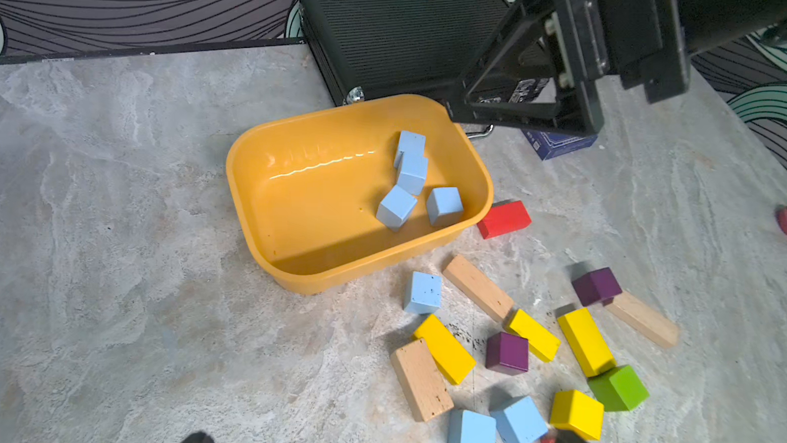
Is 'go left' good advice for getting the gripper to the blue block at (x=520, y=423), judging by the camera view? Answer: no
To make the blue block at (x=520, y=423)'s bounding box enclose the blue cube at (x=396, y=207) as well, do you extend it on the right or left side? Answer: left
